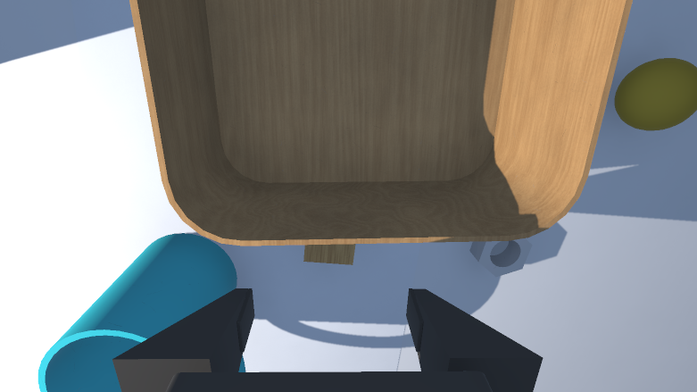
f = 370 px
What advance is still needed to bring the fingertips level with the mug located at (132, 313)?
0.7 cm
Approach-axis distance from fingertips to the ball located at (659, 94), please.
1) 28.7 cm 2) 18.0 cm 3) 7.0 cm 4) 11.2 cm
3)
the nut located at (503, 259) less than 10 cm from the end effector fingertips
1) No 2) Yes
1)
How far would my fingertips travel in a straight line to get to pixel (72, 120)?
1) 19.2 cm 2) 12.3 cm 3) 46.7 cm 4) 29.9 cm
1)
What's the vertical misalignment between the gripper heading and the mug located at (132, 313), seen in the wrist cam?
Down: 1.0 cm
What's the distance between the gripper's fingertips and pixel (479, 112)?
1) 8.2 cm 2) 27.6 cm 3) 15.1 cm
3)
What horizontal-and-vertical displacement aligns the gripper with the ball located at (659, 94)?
1) left: 17.6 cm and up: 8.0 cm 2) left: 17.6 cm and down: 8.0 cm 3) right: 17.6 cm and down: 8.0 cm 4) right: 17.6 cm and up: 8.0 cm
4)
